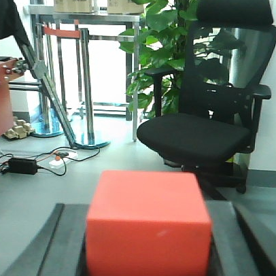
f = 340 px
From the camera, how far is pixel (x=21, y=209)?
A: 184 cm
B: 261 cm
A
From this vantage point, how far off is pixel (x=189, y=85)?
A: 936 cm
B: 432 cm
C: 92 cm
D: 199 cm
D
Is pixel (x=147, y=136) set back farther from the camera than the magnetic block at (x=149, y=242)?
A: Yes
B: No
A
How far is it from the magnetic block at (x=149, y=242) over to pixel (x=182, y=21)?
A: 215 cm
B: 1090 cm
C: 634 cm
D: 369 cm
A
